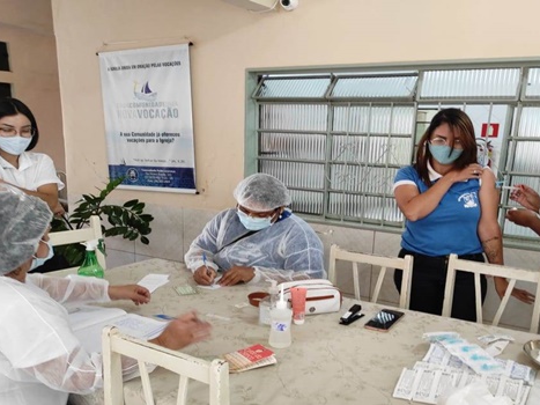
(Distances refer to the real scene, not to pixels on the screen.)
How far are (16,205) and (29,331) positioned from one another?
12.3 inches

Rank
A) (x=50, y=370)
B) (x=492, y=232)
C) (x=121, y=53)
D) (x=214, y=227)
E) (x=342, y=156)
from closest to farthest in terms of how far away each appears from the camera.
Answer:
(x=50, y=370)
(x=492, y=232)
(x=214, y=227)
(x=342, y=156)
(x=121, y=53)

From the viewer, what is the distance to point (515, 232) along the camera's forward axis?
239 centimetres

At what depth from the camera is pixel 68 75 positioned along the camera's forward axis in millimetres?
3864

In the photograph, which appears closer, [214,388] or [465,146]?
[214,388]

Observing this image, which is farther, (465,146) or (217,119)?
(217,119)

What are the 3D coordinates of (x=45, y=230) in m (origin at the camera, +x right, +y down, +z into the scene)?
(-0.60, 0.08, 1.10)

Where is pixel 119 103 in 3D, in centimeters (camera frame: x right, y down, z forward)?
(-130, -86, 358)

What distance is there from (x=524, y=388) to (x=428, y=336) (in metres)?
0.30

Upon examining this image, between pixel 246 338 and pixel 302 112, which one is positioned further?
pixel 302 112

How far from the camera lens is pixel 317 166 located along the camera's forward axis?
291 cm

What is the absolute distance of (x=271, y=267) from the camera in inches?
75.7

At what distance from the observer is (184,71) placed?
3177mm

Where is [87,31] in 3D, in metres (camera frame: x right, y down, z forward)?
(-1.62, -1.52, 3.67)

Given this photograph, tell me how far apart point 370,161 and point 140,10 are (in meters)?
2.22

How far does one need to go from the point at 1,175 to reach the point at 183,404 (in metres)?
1.77

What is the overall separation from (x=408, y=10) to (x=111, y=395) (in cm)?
242

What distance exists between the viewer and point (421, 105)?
250 centimetres

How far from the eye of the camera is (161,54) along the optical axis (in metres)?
3.26

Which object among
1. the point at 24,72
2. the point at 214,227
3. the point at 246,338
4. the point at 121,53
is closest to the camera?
the point at 246,338

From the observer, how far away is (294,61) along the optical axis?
277 centimetres

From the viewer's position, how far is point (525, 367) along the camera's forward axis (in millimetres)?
1089

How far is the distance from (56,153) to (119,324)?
4.64 metres
